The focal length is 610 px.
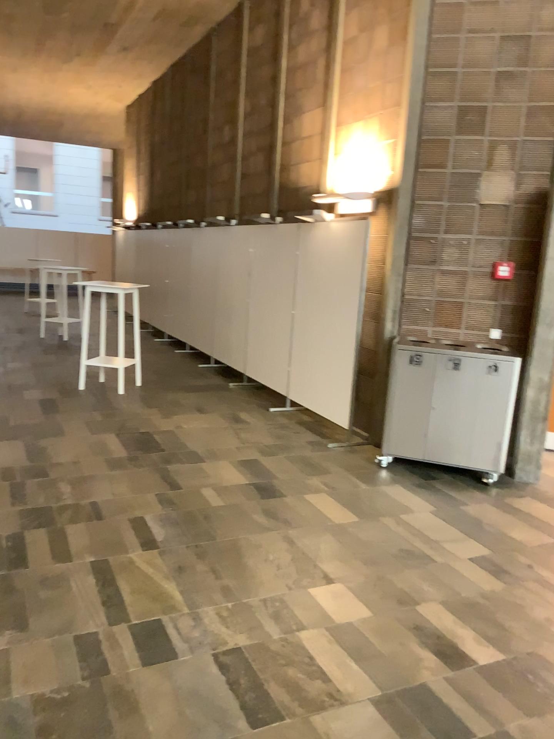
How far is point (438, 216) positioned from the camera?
4980mm

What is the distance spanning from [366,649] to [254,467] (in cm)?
214

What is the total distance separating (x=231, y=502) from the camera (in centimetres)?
394

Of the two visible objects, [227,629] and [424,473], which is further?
[424,473]

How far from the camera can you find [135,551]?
322cm

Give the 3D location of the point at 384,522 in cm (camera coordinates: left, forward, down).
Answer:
(-67, 382, 100)

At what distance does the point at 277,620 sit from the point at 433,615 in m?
0.74

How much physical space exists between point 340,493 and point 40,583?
2.06m

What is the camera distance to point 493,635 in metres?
2.71

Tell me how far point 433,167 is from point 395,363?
64.9 inches

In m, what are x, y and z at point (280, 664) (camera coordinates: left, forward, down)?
(-0.02, 2.42, 1.19)

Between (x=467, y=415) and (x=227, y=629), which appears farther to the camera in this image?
(x=467, y=415)

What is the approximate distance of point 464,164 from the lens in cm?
488

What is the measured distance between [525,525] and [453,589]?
106 centimetres

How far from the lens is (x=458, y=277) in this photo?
4.98 m

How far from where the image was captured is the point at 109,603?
2.75 m

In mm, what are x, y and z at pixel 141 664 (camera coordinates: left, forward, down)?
(520, 2367, 1170)

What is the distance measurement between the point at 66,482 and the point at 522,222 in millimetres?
3903

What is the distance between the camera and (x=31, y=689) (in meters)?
2.19

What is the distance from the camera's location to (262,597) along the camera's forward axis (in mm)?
2885
